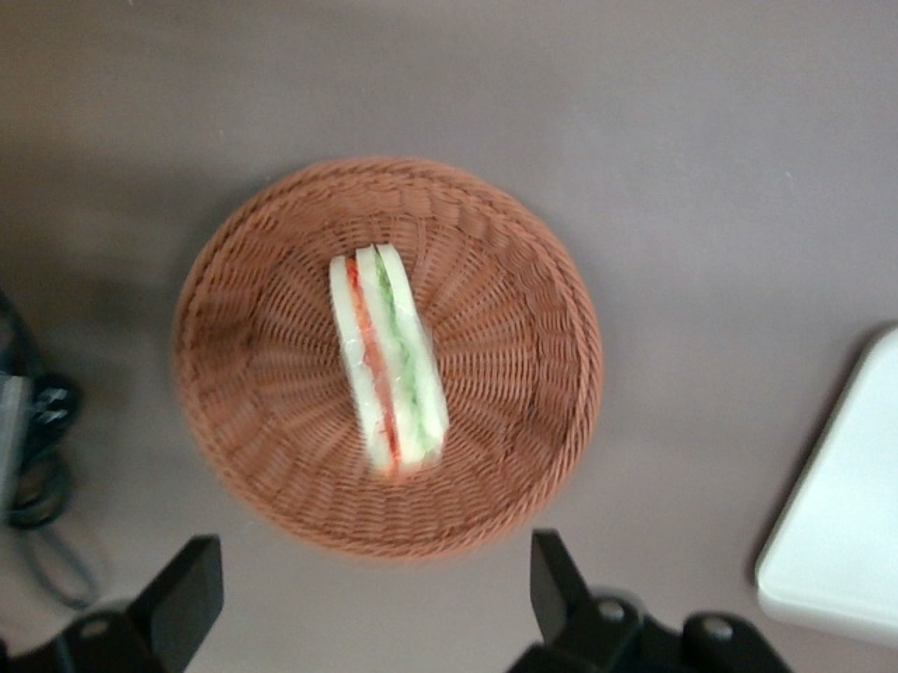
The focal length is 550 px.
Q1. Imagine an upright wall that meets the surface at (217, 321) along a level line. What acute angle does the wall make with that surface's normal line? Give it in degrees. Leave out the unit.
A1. 59

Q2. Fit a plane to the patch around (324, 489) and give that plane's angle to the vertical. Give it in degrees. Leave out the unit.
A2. 36

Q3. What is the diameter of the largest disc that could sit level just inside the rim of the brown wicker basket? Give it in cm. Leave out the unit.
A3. 27.2

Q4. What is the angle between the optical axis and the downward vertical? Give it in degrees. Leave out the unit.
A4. 16

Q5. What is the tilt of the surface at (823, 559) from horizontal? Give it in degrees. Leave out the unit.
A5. 1

